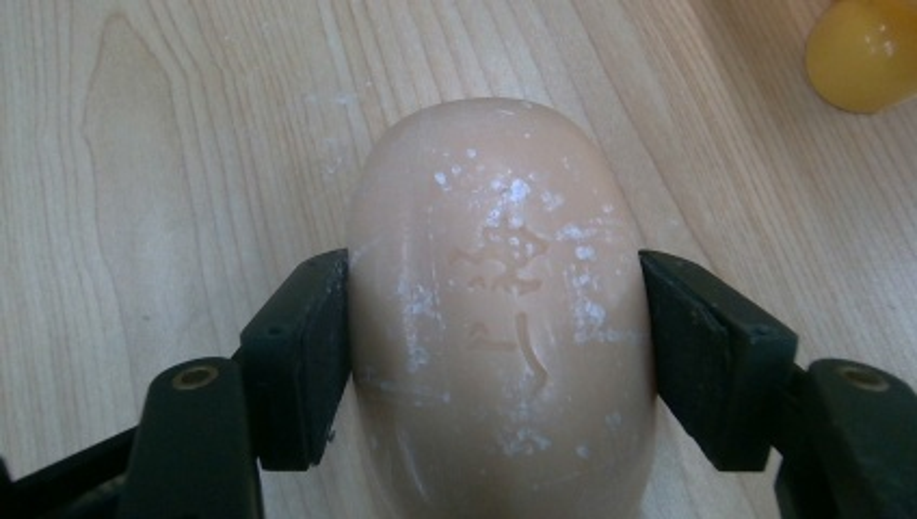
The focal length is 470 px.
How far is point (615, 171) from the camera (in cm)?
11.5
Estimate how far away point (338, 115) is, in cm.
11.6
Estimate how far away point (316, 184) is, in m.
0.112
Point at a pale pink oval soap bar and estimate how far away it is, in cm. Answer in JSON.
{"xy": [500, 325], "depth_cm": 7.5}
